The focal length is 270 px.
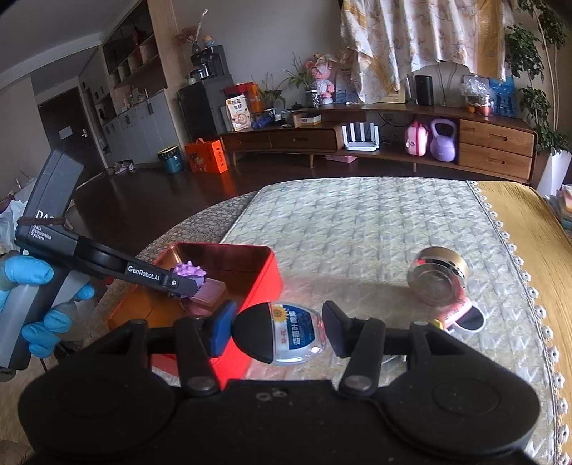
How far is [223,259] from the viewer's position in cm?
39.1

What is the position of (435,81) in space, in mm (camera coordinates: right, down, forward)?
(1043, -1101, 1328)

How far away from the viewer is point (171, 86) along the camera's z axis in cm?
237.8

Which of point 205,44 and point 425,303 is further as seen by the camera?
point 205,44

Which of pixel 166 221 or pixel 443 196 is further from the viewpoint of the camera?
pixel 166 221

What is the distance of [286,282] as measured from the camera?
0.377m

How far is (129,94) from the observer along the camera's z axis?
3.184 meters

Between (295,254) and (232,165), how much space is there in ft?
7.289

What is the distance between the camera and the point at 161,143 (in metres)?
2.924

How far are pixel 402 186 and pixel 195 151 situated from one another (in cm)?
231.8

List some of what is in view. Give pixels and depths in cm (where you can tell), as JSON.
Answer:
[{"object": "red tin box", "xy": [265, 272], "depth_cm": 31.5}, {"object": "clear bottle", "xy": [299, 334]}]

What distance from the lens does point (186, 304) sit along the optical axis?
37.3 centimetres

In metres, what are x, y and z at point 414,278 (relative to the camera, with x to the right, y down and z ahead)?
(0.156, 0.040, 0.281)

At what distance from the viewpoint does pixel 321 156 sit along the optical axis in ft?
7.026

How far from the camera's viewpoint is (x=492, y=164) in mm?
1141

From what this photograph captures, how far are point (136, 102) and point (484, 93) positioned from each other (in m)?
4.110

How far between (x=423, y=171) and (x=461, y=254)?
4.971 ft

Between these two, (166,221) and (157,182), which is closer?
(166,221)
